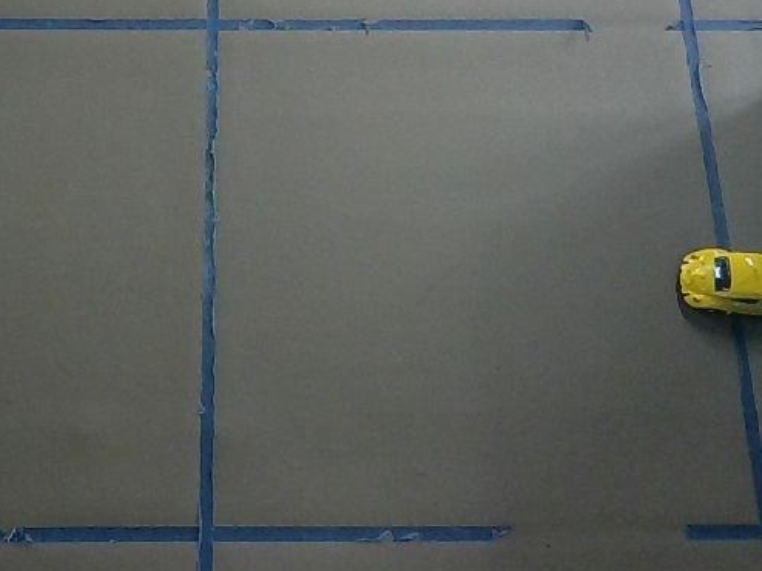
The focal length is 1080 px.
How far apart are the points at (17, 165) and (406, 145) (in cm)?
30.9
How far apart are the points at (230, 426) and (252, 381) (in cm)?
3.6
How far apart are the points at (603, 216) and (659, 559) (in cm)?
25.1
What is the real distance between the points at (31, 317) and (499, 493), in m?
0.363
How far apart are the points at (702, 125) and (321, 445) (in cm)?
40.0
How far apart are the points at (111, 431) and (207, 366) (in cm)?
8.3
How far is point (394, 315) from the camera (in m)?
0.815
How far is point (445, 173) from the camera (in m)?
0.855
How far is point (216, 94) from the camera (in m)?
0.875
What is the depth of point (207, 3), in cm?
90.2
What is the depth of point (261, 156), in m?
0.858
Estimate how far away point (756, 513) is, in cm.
76.5
